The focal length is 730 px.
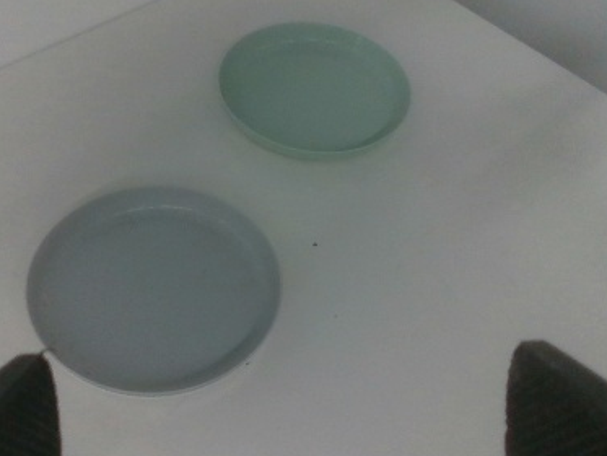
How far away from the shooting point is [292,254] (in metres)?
0.591

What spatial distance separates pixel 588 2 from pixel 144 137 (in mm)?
537

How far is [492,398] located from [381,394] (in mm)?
79

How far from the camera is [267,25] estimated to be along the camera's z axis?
76.3cm

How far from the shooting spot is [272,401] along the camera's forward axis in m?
0.514

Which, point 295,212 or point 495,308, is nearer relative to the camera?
point 495,308

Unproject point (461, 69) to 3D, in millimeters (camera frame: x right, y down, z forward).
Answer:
(159, -161, 753)

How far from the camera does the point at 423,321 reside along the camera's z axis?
22.29 inches

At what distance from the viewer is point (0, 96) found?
26.25 inches

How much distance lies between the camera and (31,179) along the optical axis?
612 millimetres

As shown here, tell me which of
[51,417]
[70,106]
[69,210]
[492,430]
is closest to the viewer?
[51,417]

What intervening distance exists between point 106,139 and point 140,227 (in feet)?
0.367

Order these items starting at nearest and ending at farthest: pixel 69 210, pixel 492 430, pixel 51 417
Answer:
pixel 51 417
pixel 492 430
pixel 69 210

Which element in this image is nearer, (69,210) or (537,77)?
(69,210)

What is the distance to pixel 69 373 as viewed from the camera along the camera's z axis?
0.507m

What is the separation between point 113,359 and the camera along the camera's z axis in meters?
0.509

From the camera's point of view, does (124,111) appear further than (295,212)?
Yes

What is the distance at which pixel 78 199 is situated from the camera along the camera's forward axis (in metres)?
0.605

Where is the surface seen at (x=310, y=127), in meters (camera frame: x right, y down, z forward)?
(0.006, -0.092, 0.676)

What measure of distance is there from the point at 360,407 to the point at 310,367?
0.149 ft

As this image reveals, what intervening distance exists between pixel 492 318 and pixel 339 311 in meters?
0.118

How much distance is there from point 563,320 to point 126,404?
33.4cm

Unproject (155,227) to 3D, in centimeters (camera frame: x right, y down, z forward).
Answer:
(-11.9, -0.1, 58.4)
